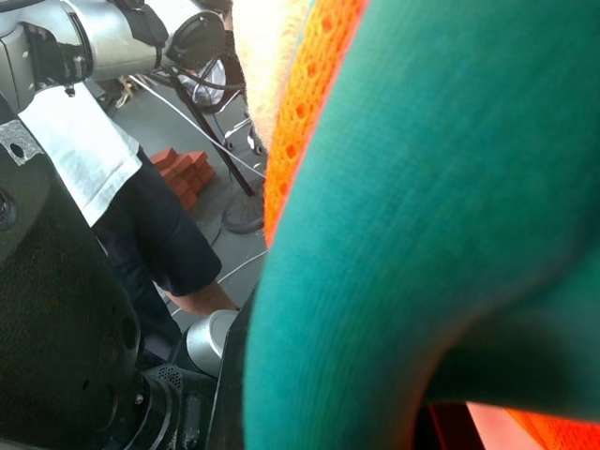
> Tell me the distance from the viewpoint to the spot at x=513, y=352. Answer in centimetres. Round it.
6cm.
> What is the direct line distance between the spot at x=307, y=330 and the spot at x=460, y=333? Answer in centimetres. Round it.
3cm.
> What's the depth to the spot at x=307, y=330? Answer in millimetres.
56mm.
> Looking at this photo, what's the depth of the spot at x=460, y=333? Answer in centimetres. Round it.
6cm.
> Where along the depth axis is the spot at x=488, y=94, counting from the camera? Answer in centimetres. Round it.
5cm.
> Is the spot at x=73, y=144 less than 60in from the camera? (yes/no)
Yes.
